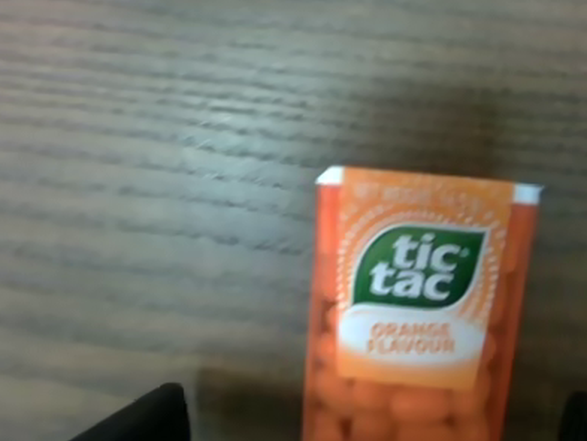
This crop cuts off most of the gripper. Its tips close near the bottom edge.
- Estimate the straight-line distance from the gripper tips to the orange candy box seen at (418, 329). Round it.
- Approximately 3 centimetres.
